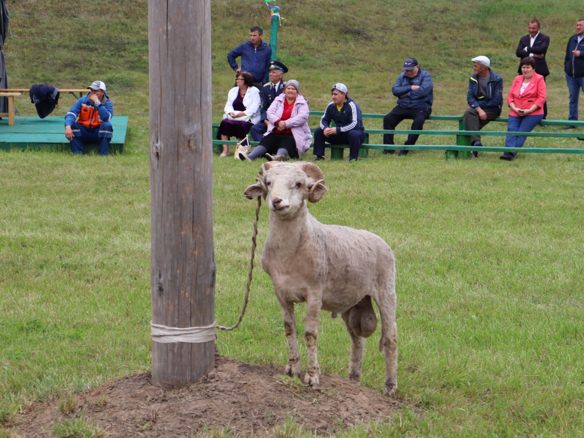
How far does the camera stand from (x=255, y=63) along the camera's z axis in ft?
49.8

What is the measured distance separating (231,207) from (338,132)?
397cm

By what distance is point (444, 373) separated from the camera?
16.5ft

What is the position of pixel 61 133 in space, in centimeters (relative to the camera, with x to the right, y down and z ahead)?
(-439, -164, 1468)

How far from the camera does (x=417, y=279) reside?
23.4ft

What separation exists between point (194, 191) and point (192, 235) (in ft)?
0.76

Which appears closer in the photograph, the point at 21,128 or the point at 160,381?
the point at 160,381

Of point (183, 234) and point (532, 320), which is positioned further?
point (532, 320)

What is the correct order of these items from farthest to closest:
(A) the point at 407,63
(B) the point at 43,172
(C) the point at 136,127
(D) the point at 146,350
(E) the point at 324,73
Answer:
1. (E) the point at 324,73
2. (C) the point at 136,127
3. (A) the point at 407,63
4. (B) the point at 43,172
5. (D) the point at 146,350

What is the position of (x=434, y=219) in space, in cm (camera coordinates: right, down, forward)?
(174, 1, 932)

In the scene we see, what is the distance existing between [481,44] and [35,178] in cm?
2288

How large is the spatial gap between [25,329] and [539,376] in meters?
3.64

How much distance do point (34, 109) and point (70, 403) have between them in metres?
16.8

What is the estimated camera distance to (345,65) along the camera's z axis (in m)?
27.1

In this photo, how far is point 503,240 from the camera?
8.44 meters

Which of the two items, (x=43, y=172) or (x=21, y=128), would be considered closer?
(x=43, y=172)

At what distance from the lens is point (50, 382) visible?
4644 mm

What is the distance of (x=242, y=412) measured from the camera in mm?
3944

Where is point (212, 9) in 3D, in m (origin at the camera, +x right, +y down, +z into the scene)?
(-3.04, -8.04, 29.53)

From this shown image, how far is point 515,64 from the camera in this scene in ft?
89.6

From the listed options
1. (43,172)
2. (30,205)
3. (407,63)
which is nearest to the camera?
(30,205)

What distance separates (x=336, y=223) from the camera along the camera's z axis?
9355 mm

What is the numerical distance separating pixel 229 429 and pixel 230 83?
2112 cm
